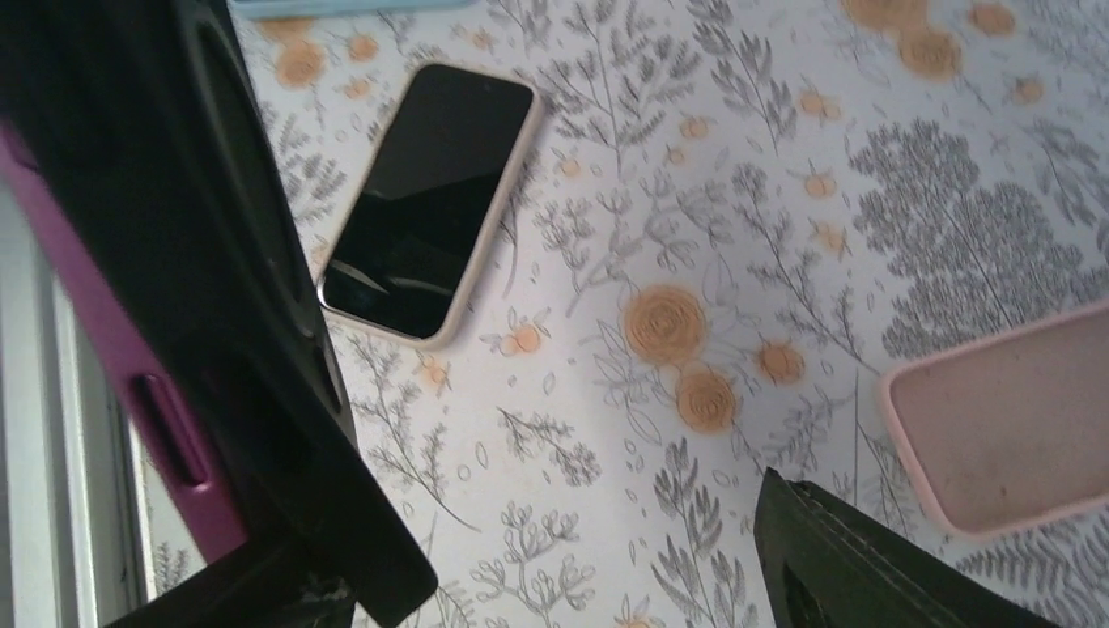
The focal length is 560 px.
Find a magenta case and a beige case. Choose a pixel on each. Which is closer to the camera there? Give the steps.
Magenta case: pixel (111, 346), depth: about 6.2 cm
Beige case: pixel (424, 196), depth: about 28.2 cm
Compare the depths: 6.2 < 28.2
Closer to the camera: magenta case
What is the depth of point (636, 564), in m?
0.24
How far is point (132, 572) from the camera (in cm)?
26.3
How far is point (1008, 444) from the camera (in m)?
0.24
